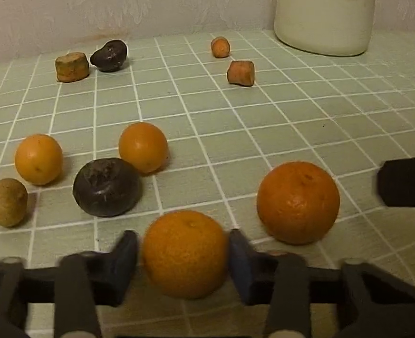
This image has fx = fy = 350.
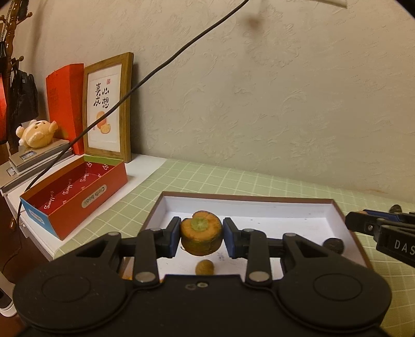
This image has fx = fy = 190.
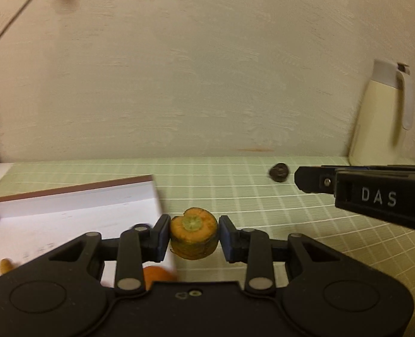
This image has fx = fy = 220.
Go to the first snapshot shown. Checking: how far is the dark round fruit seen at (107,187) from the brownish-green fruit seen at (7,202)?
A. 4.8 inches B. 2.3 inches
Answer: B
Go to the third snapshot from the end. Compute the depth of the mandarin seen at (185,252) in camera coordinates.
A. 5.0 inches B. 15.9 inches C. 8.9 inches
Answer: A
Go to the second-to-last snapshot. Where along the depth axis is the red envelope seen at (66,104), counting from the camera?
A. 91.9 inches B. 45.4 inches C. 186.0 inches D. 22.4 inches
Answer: D
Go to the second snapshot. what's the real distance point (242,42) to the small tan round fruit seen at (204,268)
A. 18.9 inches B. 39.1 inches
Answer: A
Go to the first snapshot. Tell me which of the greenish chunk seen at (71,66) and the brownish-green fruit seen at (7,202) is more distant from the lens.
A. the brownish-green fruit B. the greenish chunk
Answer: B
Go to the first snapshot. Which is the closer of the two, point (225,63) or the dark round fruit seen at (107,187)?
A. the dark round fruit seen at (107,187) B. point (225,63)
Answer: A
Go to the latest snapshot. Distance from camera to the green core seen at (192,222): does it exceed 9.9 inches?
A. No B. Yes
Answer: A
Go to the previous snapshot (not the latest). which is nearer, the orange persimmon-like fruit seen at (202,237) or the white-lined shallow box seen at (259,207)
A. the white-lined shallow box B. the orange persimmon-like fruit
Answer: B
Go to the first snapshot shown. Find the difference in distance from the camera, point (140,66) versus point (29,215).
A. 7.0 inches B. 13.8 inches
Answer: A
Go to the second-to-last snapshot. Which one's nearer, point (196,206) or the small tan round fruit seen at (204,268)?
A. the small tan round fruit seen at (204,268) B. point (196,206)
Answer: A
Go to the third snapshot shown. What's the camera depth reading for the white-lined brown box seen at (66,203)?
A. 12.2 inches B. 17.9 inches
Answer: A
